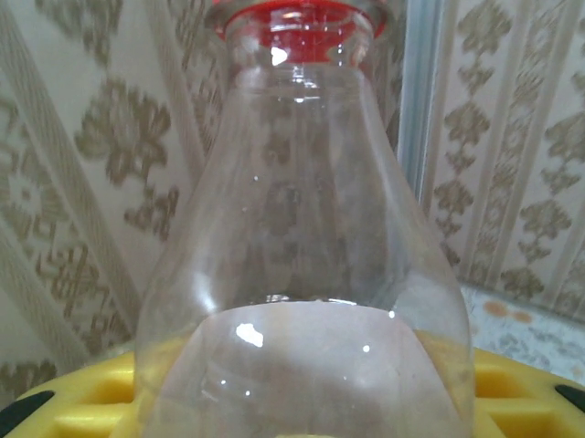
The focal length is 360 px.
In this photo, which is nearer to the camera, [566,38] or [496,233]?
[566,38]

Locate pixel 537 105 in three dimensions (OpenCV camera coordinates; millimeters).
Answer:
(337, -160, 492)

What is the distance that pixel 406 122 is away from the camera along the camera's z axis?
0.584 meters

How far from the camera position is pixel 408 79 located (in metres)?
0.547

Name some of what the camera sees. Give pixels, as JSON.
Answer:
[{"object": "clear red-capped plastic bottle", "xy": [302, 229]}]

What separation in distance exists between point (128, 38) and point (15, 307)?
0.597ft

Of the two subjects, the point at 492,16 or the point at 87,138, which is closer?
the point at 87,138

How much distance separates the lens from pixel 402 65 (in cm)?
53.2

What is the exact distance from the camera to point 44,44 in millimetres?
191

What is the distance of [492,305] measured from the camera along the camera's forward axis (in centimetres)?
62.3

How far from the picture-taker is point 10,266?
8.23 inches

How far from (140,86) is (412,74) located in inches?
17.18

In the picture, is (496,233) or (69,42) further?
(496,233)

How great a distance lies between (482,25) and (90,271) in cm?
55.7

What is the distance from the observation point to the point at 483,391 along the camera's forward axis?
0.072m

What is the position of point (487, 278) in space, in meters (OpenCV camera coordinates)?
(0.365, 0.113, 0.671)

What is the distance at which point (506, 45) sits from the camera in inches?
18.88

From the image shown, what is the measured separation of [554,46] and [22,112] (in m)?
0.569
